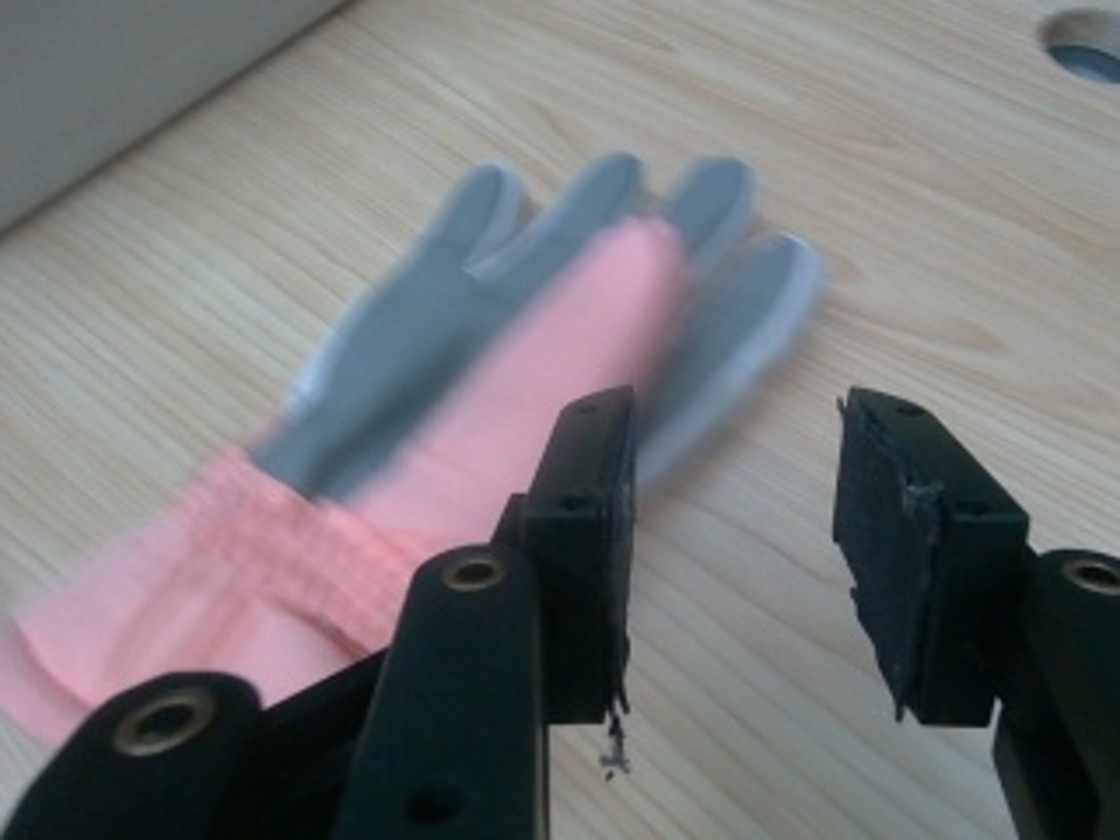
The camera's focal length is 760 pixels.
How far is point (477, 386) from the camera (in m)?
0.176
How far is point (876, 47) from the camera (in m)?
0.307
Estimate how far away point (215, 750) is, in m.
0.052
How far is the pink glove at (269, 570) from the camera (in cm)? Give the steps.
Physical size ≈ 16.5 cm
Opposite edges: (16, 719), (671, 335)
Size in pixels = √((671 − 16)² + (719 − 335)²) = 759 px
Depth = focal length × physical size ÷ size in pixels = 760 × 16.5 ÷ 759 = 16.5 cm
